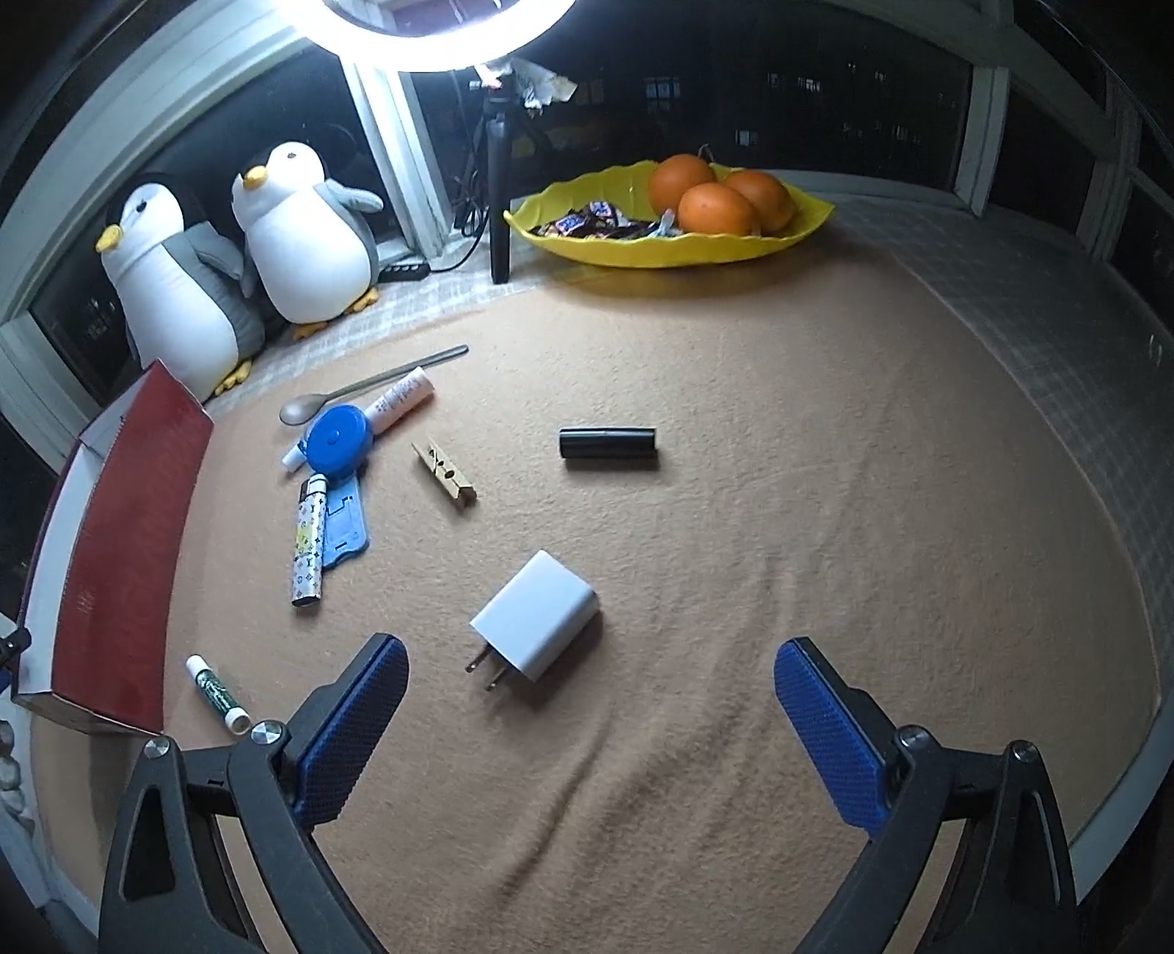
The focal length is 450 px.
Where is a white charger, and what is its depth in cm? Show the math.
Pixel: (534, 613)
Opposite edges: (495, 595), (559, 657)
Span in the image = sqrt((559 - 495)**2 + (657 - 595)**2) = 89 px
Actual span ~ 3.8 cm
Depth = focal length * actual span / span in the image = 450 * 3.8 / 89 = 19.2 cm
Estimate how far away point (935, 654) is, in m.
0.168
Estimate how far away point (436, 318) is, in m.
0.356
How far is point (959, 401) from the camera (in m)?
0.242
